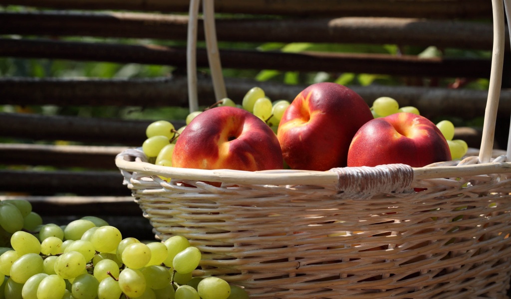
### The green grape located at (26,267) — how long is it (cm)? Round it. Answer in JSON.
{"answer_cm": 2}

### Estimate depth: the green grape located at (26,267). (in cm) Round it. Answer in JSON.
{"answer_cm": 43}

